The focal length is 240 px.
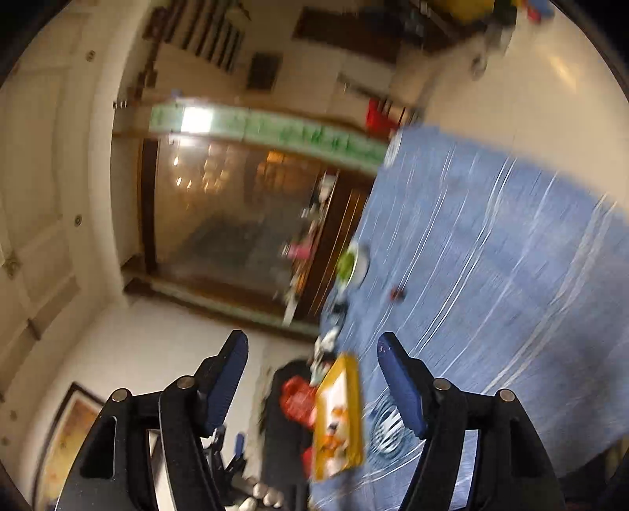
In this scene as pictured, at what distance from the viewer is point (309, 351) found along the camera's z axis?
2229 mm

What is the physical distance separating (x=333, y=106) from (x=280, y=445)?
4.472m

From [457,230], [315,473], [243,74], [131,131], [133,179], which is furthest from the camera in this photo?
[243,74]

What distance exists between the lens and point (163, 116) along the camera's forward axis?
46.79 inches

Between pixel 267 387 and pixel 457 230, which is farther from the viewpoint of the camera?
pixel 267 387

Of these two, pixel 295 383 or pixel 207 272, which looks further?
pixel 207 272

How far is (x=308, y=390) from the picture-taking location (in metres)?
1.172

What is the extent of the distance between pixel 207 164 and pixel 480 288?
1.702 meters

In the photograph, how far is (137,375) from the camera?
4.755 ft

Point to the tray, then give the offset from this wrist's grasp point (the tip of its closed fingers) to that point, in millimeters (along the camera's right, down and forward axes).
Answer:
[338, 417], offset (74, 353, 429)

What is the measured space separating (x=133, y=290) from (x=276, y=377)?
65.40 inches

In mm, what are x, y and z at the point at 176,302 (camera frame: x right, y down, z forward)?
(-1279, 293, 2038)

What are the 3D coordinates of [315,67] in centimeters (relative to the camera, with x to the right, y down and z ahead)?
(8.1, -362.4, 315.1)

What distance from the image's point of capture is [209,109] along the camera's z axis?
1.193 m

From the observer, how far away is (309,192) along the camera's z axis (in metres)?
1.558

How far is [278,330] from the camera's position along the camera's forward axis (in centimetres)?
210.2

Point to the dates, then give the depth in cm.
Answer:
[397,294], 47.2 cm

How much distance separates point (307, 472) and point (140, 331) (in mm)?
1827

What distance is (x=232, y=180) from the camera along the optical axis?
1.518 metres
